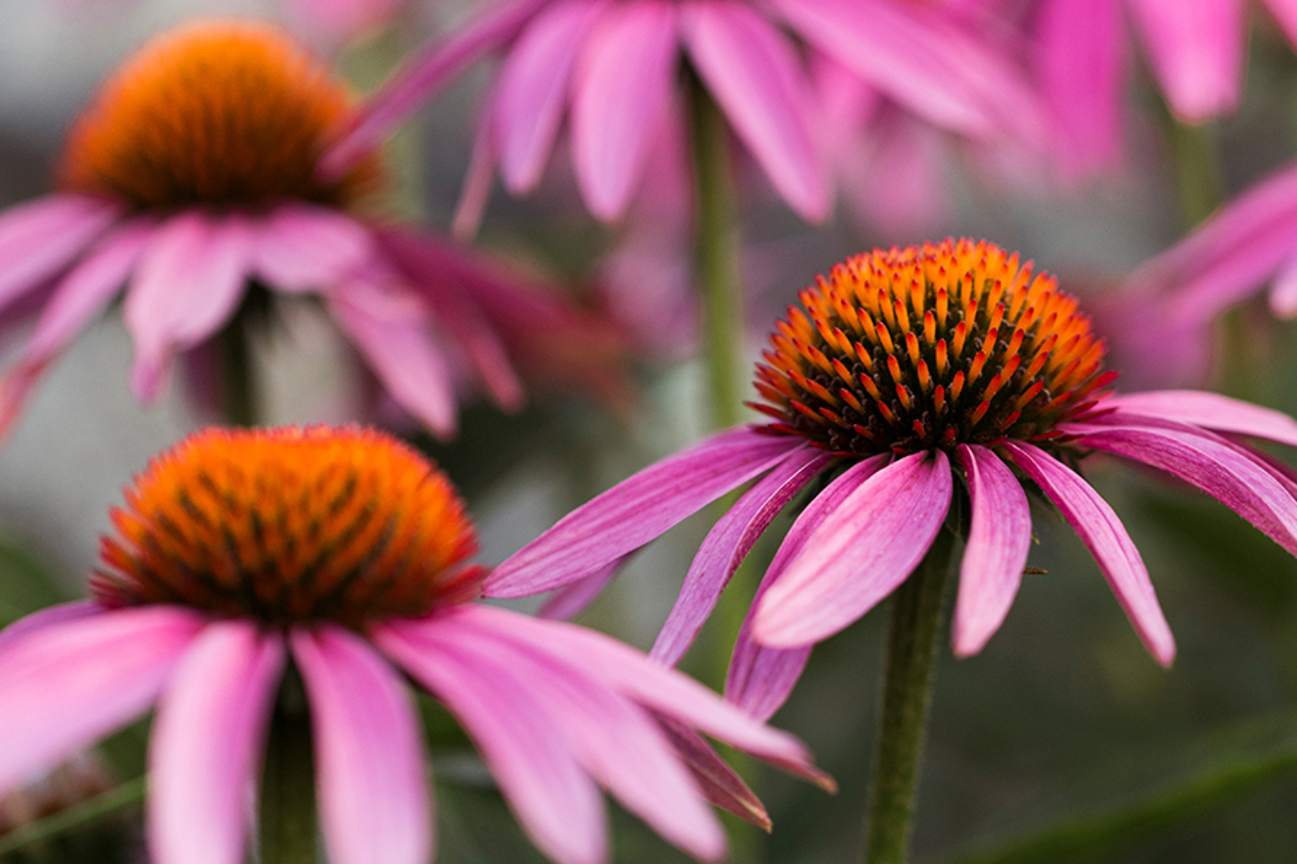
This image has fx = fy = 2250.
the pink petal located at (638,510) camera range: 22.4 centimetres.
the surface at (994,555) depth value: 19.8 centimetres.
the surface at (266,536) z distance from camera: 19.8 centimetres.
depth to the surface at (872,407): 22.7 centimetres.
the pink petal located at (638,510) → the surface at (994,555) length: 4.2 centimetres.
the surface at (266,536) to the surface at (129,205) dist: 13.6 centimetres.
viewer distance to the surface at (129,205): 31.8 centimetres.
